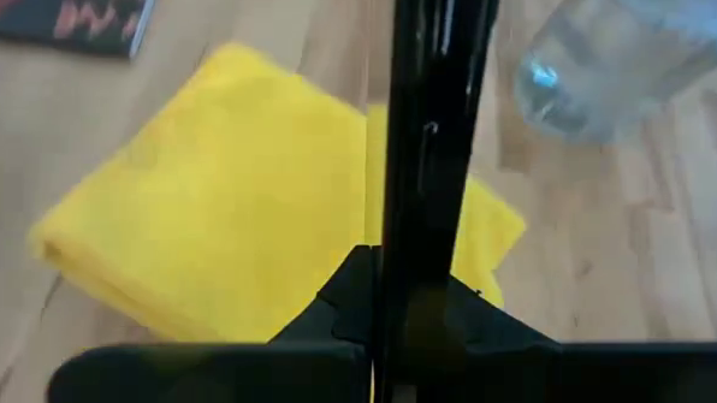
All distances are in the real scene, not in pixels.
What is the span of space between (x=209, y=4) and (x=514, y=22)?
24.4cm

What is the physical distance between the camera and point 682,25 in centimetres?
20.9

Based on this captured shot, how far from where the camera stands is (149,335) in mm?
174

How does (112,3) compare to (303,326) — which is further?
(112,3)

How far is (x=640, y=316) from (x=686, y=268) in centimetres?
5.6

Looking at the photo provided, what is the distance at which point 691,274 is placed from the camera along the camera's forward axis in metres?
0.250

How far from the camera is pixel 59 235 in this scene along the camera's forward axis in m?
0.162

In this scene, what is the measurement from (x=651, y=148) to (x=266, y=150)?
0.933 feet

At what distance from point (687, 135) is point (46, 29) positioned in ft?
1.490

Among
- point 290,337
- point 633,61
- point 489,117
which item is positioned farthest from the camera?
point 489,117

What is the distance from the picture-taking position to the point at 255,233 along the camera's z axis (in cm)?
19.3

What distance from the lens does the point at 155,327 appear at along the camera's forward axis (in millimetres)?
172

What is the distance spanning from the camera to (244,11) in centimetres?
26.9

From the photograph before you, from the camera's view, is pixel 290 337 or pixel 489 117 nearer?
pixel 290 337

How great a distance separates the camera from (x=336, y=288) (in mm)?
79

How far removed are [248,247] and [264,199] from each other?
2.7 centimetres

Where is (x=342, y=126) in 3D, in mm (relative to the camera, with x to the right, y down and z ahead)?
(-10, -43, 227)

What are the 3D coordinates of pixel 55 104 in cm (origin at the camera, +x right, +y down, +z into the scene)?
(-16.7, -5.4, 21.0)

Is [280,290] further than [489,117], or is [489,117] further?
[489,117]

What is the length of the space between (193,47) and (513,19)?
0.847 feet

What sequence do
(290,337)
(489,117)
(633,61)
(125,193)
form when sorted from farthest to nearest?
(489,117) > (633,61) > (125,193) > (290,337)

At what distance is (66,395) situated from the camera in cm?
3.5

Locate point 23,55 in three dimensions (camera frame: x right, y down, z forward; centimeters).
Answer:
(-19.1, -8.3, 21.7)
